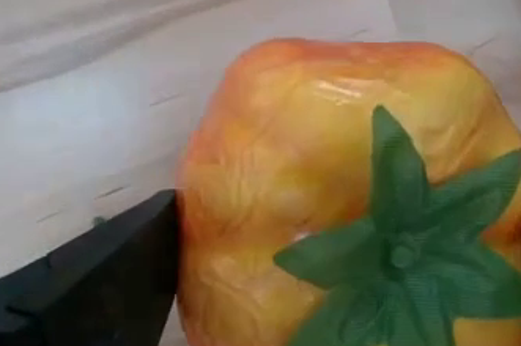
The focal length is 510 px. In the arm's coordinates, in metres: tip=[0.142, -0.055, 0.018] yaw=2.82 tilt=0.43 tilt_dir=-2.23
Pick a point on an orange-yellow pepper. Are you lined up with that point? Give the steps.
Orange-yellow pepper: pixel (358, 219)
Where the gripper would land: (358, 213)
Gap right in the image ≈ -0.006 m
Gap up in the image ≈ 0.001 m
Image right, in the arm's axes = (cos(yaw), sin(yaw)) = (cos(2.82), sin(2.82)) = (-0.949, 0.316)
Image up, in the arm's axes = (-sin(yaw), cos(yaw)) = (-0.316, -0.949)
Move = gap right · image right + gap up · image up = -0.006 · (-0.949, 0.316) + 0.001 · (-0.316, -0.949) = (0.005, -0.003) m
Target = tip + move = (0.142, -0.055) + (0.005, -0.003) = (0.147, -0.058) m
Distance to move = √(0.005² + (-0.003)²) = 0.006 m
Lined up (within 0.02 m)? 0.006 < 0.02, so yes
